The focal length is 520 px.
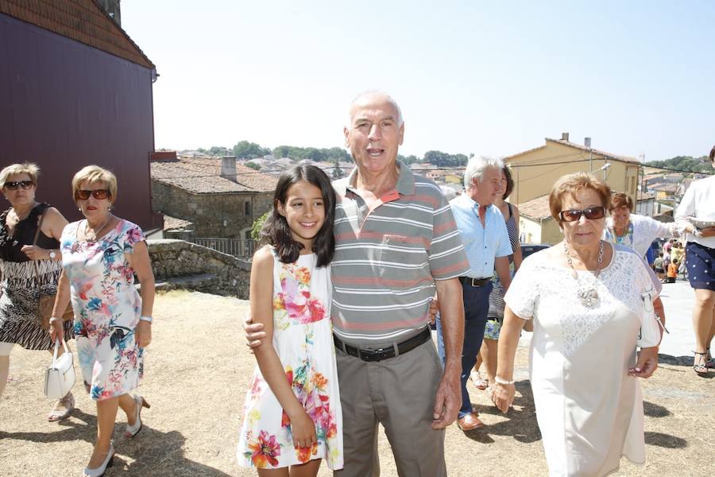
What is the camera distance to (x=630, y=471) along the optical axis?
3.09 metres

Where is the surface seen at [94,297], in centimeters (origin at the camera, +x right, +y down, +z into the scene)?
(-159, 36, 313)

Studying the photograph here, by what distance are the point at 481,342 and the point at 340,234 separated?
1.87 m

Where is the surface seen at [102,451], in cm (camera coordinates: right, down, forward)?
(-153, 127, 310)

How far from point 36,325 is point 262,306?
257cm

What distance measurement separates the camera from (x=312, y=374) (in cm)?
222

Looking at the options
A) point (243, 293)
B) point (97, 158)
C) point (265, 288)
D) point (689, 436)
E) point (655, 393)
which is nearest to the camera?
point (265, 288)

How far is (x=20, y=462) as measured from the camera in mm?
3285

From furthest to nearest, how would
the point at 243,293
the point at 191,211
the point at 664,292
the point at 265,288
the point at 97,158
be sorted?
the point at 191,211, the point at 97,158, the point at 243,293, the point at 664,292, the point at 265,288

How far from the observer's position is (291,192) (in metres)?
2.17

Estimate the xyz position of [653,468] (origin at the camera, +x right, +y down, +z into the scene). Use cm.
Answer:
(178, 138, 310)

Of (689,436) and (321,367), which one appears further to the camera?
(689,436)

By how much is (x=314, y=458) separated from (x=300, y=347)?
0.49 metres

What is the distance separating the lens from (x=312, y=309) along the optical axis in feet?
7.20

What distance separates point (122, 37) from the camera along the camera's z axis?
1440 cm

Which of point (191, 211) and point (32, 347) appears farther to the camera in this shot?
point (191, 211)

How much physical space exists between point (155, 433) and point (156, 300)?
425cm

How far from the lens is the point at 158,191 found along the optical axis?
28578mm

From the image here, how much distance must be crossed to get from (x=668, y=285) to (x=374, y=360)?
9085mm

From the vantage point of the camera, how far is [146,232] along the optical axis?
51.5 ft

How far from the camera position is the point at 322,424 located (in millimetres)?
2236

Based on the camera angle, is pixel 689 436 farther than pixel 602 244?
Yes

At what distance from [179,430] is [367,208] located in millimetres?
2460
